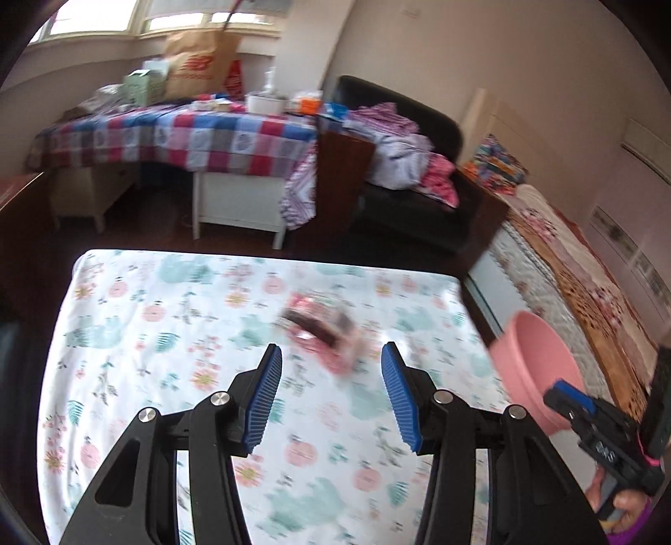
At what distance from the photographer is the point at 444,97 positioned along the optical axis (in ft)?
3.85

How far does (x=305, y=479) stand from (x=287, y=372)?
0.10 metres

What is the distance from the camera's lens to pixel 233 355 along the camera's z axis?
20.8 cm

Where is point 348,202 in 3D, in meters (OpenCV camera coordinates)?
(0.050, -0.290, 0.877)

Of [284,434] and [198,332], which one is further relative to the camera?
[198,332]

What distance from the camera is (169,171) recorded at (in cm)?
112.4

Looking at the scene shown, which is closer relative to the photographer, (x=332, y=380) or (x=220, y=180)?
(x=332, y=380)

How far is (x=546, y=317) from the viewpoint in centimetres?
77.9

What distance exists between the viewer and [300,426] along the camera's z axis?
0.602 ft

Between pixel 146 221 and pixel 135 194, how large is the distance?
0.988 feet

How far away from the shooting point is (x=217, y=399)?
70 mm

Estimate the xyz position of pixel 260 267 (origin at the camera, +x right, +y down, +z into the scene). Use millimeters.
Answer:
(-81, -19, 277)

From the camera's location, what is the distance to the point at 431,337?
0.976 feet

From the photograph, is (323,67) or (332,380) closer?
(332,380)

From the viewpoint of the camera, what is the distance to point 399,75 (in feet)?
3.55

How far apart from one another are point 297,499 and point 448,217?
1145mm

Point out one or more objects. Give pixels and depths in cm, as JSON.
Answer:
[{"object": "checked-cloth table", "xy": [188, 134], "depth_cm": 63.1}, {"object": "floral tablecloth", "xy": [167, 335], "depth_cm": 19.5}, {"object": "black armchair", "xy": [412, 215], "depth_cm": 95.1}, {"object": "dark wooden cabinet", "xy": [339, 176], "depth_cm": 80.9}, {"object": "bucket", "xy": [536, 369], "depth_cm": 36.7}]

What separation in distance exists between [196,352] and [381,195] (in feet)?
2.85
